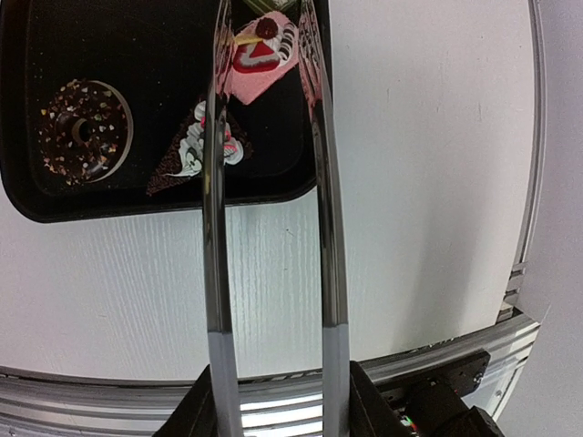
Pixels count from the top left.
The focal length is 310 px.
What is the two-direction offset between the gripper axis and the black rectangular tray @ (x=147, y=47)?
left 0.094 metres, up 0.114 metres
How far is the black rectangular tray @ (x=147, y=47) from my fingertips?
roughly 0.215 metres
